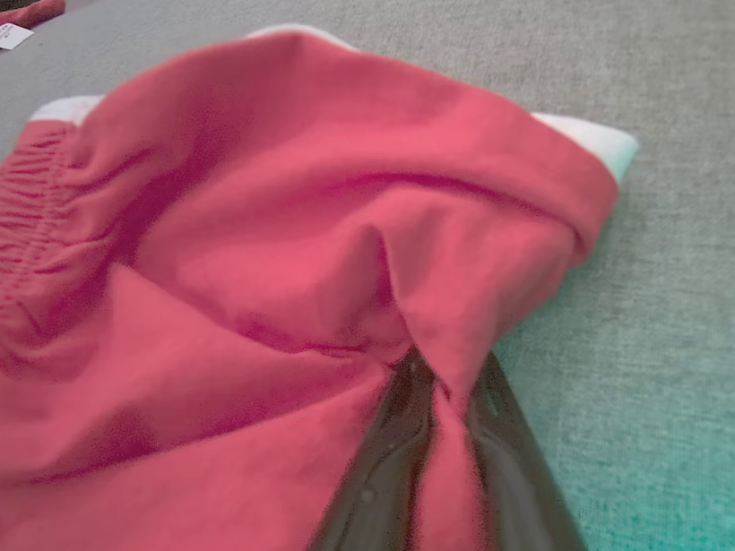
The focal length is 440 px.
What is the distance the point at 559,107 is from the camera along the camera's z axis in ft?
0.39

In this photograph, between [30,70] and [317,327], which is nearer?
[317,327]

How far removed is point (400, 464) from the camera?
0.07 meters

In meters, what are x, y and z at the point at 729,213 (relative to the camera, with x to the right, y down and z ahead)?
(0.079, -0.014, 0.087)

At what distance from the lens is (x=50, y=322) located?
0.11 meters

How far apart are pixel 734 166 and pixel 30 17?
54.0cm

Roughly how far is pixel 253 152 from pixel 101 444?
0.07 metres

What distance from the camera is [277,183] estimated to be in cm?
10.4

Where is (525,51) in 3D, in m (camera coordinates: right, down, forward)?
(0.048, -0.068, 0.136)

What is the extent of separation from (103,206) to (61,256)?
0.051 feet

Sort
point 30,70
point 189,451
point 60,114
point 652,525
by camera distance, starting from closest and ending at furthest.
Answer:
1. point 652,525
2. point 189,451
3. point 60,114
4. point 30,70

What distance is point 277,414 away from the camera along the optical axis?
0.10m

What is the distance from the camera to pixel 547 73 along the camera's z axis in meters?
0.13

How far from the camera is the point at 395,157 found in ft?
0.31

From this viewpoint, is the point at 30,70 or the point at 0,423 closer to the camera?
the point at 0,423

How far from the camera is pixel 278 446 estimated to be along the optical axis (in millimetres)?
87

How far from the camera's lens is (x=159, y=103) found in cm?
10.6

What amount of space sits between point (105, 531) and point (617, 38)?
17.7 cm

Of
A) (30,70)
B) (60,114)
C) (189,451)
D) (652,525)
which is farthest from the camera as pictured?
(30,70)

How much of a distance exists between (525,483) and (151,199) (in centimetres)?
10.4

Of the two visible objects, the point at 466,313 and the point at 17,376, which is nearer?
the point at 466,313

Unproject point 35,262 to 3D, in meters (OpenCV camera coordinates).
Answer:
(-0.076, -0.002, 0.115)

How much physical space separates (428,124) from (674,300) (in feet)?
0.21
